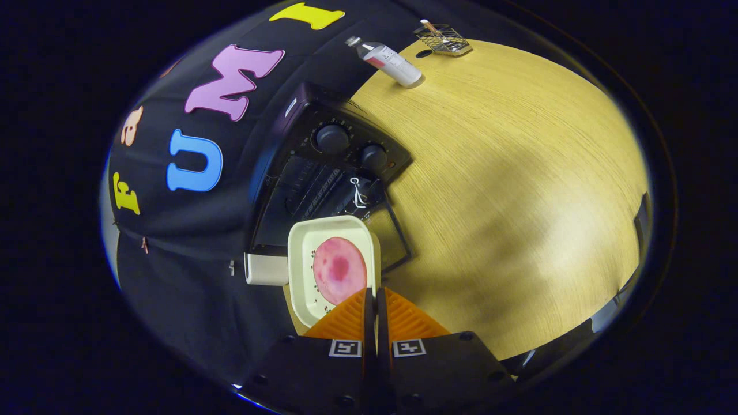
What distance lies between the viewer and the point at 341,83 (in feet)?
1.75

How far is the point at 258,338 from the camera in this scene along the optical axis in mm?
568

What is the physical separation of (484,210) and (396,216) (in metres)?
0.14

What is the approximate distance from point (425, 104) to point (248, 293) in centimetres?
106.2

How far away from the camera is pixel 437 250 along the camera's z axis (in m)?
0.24

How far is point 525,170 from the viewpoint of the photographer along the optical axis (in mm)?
160

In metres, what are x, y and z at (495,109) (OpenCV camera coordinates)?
(0.173, -0.174, 0.186)

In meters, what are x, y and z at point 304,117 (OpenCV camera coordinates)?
(-0.073, -0.117, 0.164)

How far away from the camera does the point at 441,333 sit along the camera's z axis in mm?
76

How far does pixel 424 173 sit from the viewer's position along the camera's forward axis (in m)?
0.28

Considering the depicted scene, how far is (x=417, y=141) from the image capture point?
0.954 feet

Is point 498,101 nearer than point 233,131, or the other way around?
point 498,101

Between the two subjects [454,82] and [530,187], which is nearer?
[530,187]

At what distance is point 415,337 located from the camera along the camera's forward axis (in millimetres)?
75

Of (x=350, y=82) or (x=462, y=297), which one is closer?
(x=462, y=297)

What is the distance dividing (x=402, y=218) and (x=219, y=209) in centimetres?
94.1

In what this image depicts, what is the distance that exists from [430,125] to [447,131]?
0.04 m
